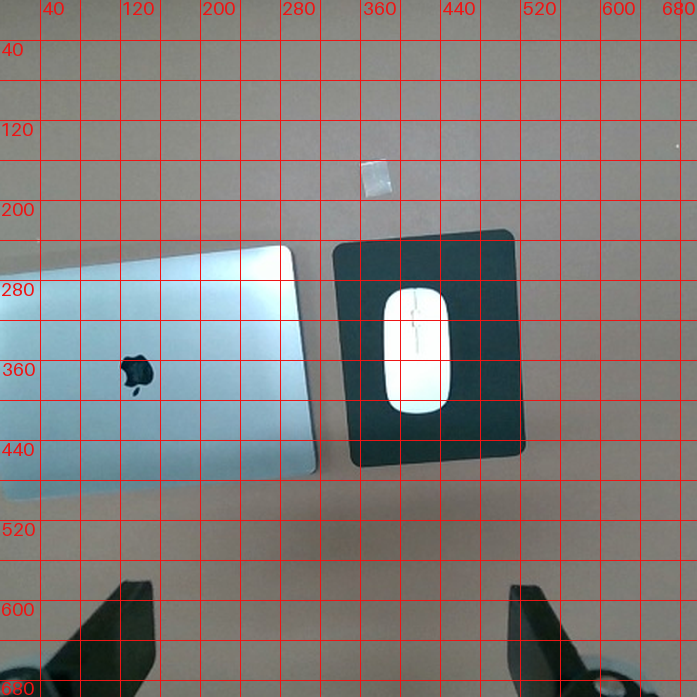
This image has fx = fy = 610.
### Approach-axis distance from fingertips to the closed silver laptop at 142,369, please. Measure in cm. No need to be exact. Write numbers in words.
thirty-nine centimetres

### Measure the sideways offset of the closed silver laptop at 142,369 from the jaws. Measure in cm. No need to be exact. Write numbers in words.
left: twenty centimetres

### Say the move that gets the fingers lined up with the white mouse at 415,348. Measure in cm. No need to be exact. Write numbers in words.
right: five centimetres and up: five centimetres

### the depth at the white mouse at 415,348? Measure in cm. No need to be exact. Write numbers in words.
fifty-five centimetres

